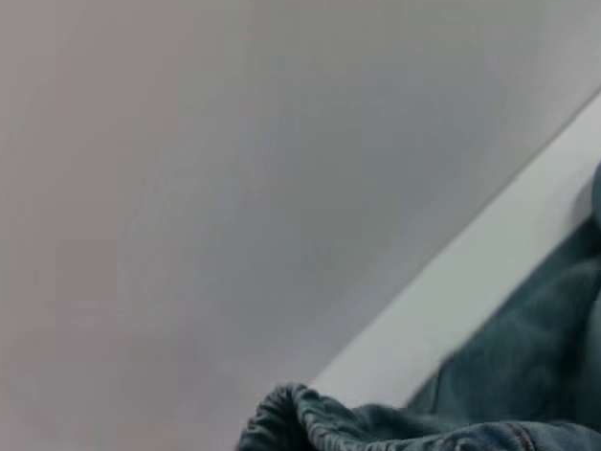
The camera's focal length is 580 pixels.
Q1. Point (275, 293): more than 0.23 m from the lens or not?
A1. Yes.

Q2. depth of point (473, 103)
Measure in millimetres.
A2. Its depth is about 447 mm.

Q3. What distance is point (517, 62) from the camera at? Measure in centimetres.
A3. The depth is 46.8 cm.

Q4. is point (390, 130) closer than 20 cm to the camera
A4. No.

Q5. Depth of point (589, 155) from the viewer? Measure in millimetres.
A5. Estimated at 512 mm.

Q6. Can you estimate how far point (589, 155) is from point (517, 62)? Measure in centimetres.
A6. Close to 11.3 cm.

